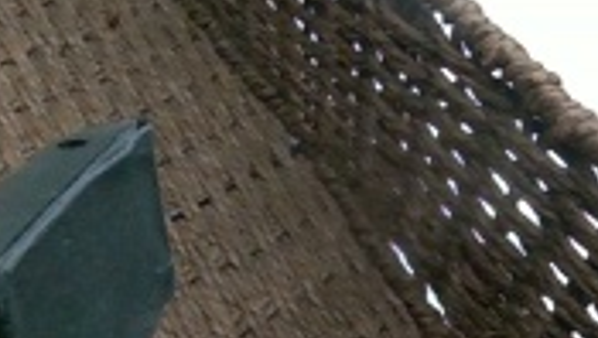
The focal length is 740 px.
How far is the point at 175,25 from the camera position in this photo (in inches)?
13.20

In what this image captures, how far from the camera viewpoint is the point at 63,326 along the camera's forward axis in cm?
8.0

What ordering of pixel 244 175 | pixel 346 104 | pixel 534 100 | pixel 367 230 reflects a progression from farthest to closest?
pixel 244 175 → pixel 367 230 → pixel 346 104 → pixel 534 100

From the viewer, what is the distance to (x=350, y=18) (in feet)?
0.712

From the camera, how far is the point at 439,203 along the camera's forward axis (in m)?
0.214

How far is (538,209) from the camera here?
0.563 ft

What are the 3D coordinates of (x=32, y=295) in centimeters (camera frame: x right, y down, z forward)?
(-2.6, 1.3, 7.5)

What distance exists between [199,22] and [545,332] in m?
0.207

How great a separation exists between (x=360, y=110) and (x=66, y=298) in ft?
0.535

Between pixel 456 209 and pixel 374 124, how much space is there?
0.133ft

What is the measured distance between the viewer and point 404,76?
0.203 meters

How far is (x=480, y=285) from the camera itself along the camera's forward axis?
0.209m

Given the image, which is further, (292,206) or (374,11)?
(292,206)

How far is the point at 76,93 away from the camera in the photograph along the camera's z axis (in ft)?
1.019

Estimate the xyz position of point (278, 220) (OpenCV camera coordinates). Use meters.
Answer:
(-0.007, 0.019, 0.273)

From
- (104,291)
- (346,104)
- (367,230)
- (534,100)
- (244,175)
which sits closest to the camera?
(104,291)

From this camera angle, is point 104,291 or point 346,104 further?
point 346,104

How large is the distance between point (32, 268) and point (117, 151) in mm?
23

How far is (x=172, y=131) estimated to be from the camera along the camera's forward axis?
0.299 metres

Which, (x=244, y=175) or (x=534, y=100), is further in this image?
(x=244, y=175)

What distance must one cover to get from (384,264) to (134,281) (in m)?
0.170

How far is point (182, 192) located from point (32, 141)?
0.061m

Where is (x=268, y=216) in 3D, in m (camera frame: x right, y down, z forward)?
(-0.010, 0.018, 0.274)
